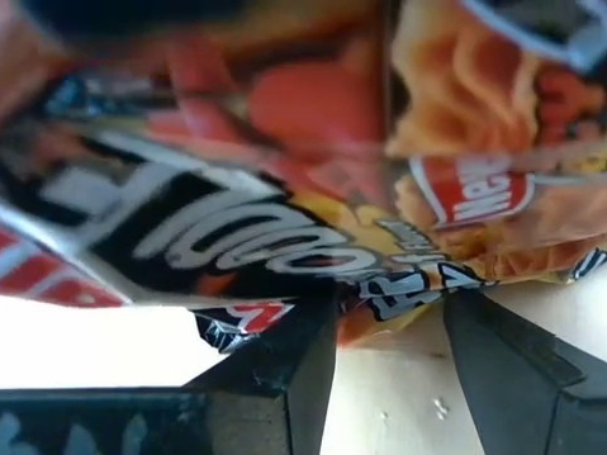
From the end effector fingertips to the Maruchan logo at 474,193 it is 5.6cm.
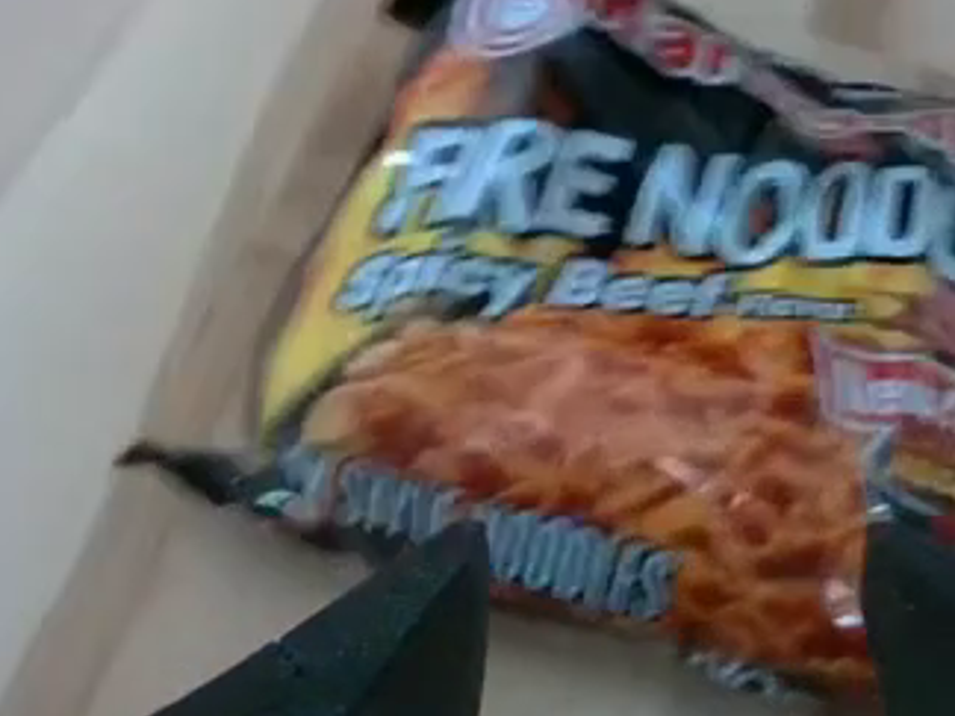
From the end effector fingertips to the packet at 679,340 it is 3.3cm.
